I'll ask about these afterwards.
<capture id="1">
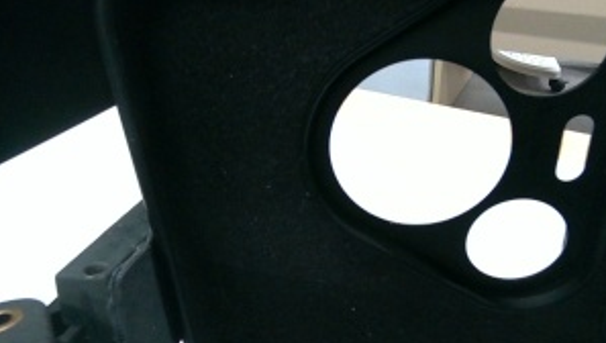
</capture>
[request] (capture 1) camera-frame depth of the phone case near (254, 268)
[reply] 7.6 cm
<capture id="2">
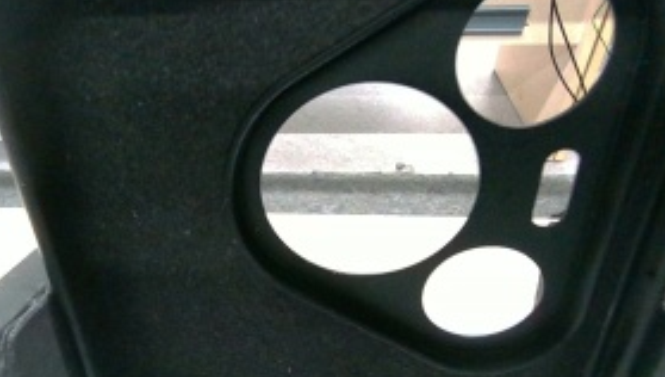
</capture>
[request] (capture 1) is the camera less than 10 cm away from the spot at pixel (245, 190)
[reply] Yes
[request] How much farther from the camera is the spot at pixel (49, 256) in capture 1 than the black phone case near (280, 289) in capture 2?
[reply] 27.7 cm
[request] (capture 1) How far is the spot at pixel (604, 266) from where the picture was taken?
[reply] 6.7 cm
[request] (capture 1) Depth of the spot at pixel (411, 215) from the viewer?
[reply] 33.8 cm
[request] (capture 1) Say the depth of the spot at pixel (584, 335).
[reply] 7.2 cm
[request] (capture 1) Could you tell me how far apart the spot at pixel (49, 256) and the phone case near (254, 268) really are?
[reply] 32.4 cm
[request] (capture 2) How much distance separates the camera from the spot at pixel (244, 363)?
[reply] 7.1 cm
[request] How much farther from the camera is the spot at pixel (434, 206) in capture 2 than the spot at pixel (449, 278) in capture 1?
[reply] 128.5 cm
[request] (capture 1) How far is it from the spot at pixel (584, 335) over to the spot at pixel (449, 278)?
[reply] 2.7 cm
